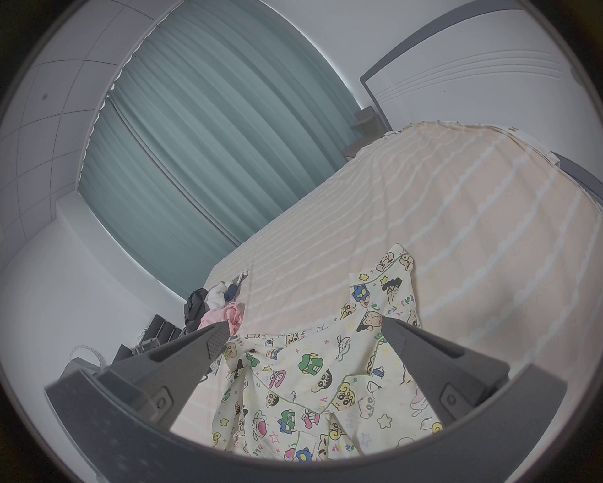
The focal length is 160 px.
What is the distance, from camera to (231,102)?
1010 mm

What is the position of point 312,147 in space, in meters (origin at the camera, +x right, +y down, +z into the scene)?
(0.099, -0.790, 1.258)

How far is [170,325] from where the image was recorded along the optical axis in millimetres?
1828

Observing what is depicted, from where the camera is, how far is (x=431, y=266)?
25.8 centimetres

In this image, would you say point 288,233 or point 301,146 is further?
point 301,146

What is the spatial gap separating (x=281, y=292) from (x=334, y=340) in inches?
10.91

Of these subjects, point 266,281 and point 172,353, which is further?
point 266,281

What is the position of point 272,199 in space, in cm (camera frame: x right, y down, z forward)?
(-26.7, -38.9, 148.3)

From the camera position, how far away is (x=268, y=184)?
140.6cm

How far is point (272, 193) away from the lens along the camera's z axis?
4.759ft

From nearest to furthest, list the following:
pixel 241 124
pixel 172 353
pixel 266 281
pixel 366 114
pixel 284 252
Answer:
pixel 172 353, pixel 266 281, pixel 284 252, pixel 366 114, pixel 241 124

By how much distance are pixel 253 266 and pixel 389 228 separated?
0.700 m

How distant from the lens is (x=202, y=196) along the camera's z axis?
4.633 feet

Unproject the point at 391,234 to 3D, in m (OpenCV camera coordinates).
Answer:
(0.230, -0.018, 0.380)

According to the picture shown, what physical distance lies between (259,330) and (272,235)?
2.138 feet

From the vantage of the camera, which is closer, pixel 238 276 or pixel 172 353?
pixel 172 353

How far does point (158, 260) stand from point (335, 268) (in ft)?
8.200

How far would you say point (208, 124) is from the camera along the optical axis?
3.558 ft

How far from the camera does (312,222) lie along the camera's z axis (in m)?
0.776

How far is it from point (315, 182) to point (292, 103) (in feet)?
2.316

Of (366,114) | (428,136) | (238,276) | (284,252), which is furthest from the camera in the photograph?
(366,114)

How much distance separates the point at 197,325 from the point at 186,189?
1.355m

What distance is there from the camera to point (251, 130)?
1.153 meters
